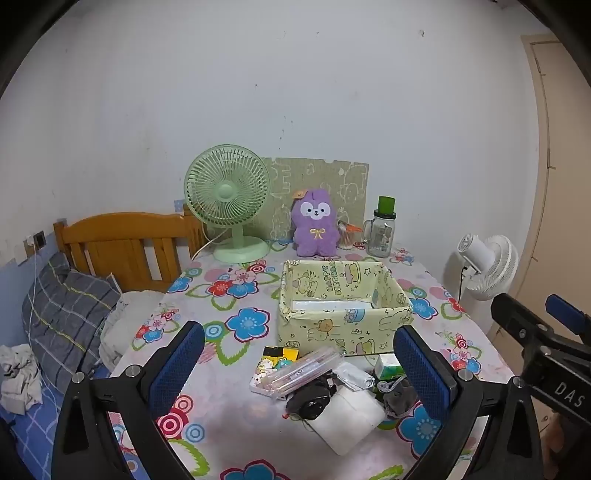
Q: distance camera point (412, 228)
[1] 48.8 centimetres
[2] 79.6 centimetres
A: 2
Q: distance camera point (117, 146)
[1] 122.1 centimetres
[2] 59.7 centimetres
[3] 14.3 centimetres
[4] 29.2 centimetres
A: 2
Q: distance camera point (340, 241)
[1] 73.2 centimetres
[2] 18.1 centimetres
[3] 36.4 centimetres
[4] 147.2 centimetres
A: 1
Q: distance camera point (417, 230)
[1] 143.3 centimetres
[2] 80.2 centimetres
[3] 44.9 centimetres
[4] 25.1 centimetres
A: 2
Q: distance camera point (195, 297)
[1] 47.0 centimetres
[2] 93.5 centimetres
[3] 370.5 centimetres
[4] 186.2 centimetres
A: 1
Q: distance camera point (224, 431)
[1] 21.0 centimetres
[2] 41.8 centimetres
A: 1
